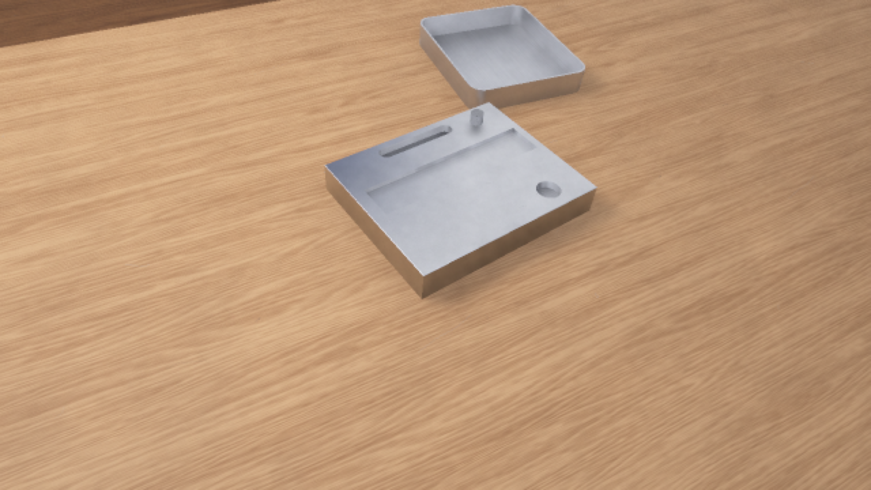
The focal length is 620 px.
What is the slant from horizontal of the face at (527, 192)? About 0 deg.
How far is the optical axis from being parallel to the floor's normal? About 43 deg.
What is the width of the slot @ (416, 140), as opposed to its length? About 1.2 cm.
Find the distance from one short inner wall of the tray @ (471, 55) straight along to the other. About 13.7 cm.
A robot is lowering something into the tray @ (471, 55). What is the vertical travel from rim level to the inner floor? About 2.1 cm.
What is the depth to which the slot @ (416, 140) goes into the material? About 0.7 cm.
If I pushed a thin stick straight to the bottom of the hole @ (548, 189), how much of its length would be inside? About 0.7 cm.
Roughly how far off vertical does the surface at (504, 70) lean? About 90 deg.
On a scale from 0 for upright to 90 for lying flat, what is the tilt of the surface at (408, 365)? About 90 deg.
